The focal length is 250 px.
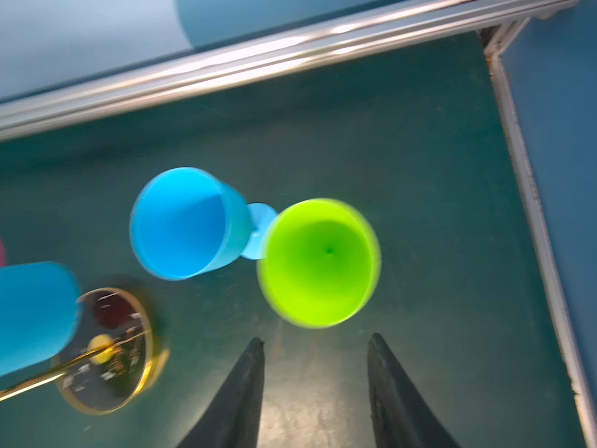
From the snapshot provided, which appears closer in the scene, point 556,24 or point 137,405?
point 556,24

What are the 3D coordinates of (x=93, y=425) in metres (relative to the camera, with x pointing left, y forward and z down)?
(0.294, 0.401, 0.269)

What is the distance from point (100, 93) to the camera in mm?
333

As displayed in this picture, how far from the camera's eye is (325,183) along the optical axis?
0.346m

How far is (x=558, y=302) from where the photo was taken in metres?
0.288

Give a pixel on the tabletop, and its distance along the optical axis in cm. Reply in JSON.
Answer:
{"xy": [434, 175], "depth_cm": 31.7}

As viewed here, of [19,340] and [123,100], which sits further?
[123,100]

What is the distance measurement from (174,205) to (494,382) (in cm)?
39.5

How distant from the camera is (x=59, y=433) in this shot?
0.411 m

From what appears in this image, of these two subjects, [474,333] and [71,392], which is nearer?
[474,333]

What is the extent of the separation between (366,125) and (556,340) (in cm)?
32.8

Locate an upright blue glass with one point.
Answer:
(183, 224)

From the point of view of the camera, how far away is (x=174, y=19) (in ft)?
0.982

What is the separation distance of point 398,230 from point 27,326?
0.362 m

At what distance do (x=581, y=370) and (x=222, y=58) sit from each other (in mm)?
536

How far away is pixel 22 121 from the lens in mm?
356

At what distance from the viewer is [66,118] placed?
0.357 m

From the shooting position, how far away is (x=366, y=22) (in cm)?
26.5

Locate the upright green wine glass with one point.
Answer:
[321, 263]

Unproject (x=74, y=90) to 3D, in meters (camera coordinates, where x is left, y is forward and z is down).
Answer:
(0.296, 0.337, -0.166)
